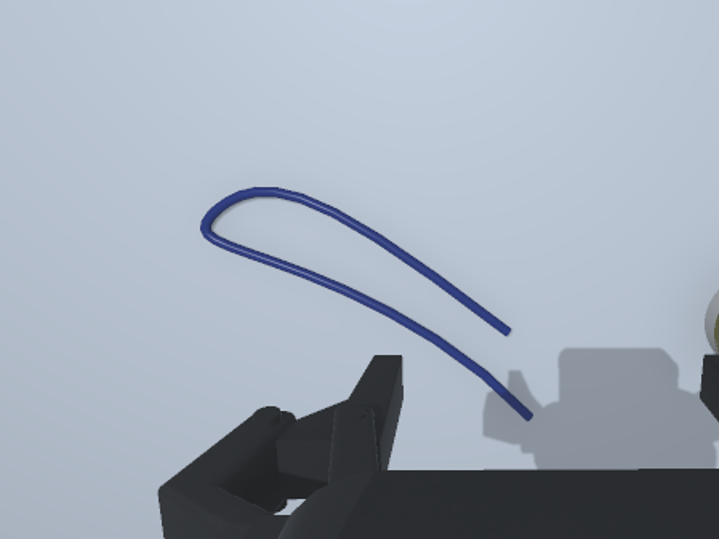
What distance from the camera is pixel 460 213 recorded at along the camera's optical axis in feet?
1.050

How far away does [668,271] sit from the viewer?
0.300 meters

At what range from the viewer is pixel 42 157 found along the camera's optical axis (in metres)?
0.370

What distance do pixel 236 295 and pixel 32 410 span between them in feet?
0.524

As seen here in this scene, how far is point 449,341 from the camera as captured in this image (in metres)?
0.343

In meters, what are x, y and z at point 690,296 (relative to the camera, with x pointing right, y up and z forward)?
(0.196, -0.017, 0.300)

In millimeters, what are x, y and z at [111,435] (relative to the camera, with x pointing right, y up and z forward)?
(-152, -106, 412)

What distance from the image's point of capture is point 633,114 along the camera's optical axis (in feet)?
0.925

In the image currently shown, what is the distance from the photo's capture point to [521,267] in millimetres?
320

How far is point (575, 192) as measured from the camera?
30.1 cm

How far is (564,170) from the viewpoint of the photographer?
0.981 feet

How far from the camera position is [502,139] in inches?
11.93

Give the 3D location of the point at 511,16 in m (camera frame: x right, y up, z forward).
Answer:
(0.083, 0.137, 0.285)
